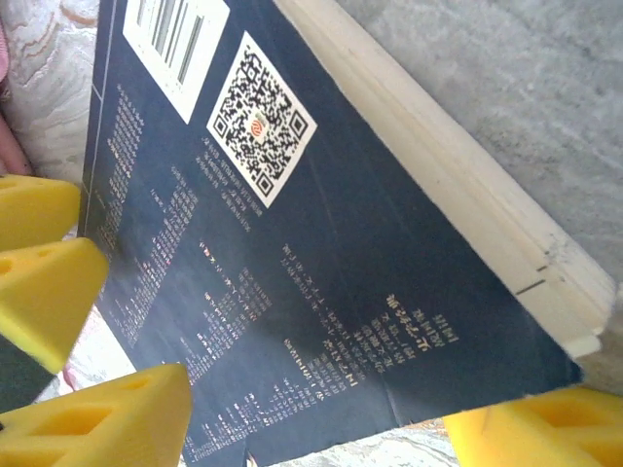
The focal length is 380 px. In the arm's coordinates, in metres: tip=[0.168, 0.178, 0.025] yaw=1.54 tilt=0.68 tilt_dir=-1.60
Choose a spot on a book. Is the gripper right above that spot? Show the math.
Book: pixel (292, 243)
Where the gripper would land: (317, 377)
Error right in the picture ≈ -0.005 m
Error up in the picture ≈ 0.036 m
Picture right, in the arm's axes = (cos(yaw), sin(yaw)) = (cos(1.54), sin(1.54)) = (0.031, 1.000)
Picture up, in the arm's axes = (-sin(yaw), cos(yaw)) = (-1.000, 0.031)
Move = error right × picture right + error up × picture up = -0.005 × (0.031, 1.000) + 0.036 × (-1.000, 0.031) = (-0.036, -0.004) m
New position = tip + move = (0.168, 0.178) + (-0.036, -0.004) = (0.132, 0.174) m
Length of the move = √((-0.036)² + (-0.004)²) = 0.036 m
Lined up (within 0.02 m)? 0.036 ≥ 0.02, so no
